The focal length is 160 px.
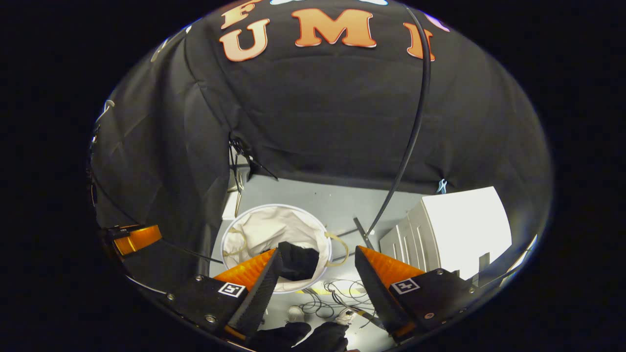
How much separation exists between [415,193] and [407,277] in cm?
133.3

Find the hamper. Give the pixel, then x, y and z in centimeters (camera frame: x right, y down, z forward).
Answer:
[254,230], at (-25.9, 25.1, 61.5)

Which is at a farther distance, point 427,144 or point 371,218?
point 371,218

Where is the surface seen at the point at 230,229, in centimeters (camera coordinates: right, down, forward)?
(-31.6, 21.3, 50.0)

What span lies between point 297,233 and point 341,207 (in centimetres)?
48.4

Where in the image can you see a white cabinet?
(459, 230)

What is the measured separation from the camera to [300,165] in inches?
47.85

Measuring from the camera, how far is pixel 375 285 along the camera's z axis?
80 millimetres

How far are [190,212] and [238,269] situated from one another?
3.449ft

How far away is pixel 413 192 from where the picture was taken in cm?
114.3

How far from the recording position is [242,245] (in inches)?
20.56

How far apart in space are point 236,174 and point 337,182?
0.878 m

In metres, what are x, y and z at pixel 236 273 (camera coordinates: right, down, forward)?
(-0.060, 0.083, 0.089)

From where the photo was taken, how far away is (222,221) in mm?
1108

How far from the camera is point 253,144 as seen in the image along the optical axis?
1112 mm

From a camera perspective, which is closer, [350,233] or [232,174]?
[350,233]

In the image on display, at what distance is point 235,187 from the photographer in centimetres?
128.1

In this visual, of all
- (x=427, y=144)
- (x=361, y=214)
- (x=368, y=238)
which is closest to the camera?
(x=427, y=144)

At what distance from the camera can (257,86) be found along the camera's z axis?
0.705 meters
